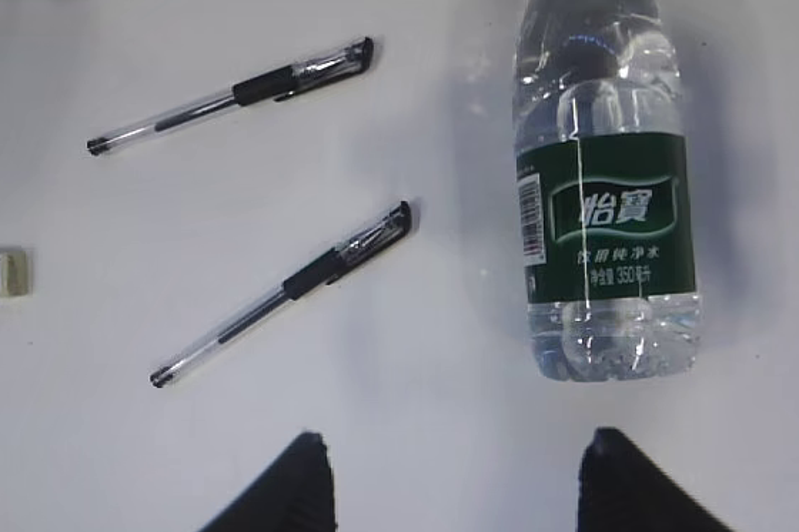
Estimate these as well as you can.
- Distance of the pen @ [374, 238] from the gripper fingertips, in cm? Format: JSON
- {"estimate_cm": 19.3}
- Distance of the eraser from the gripper fingertips, in cm? Format: JSON
- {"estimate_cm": 32.7}
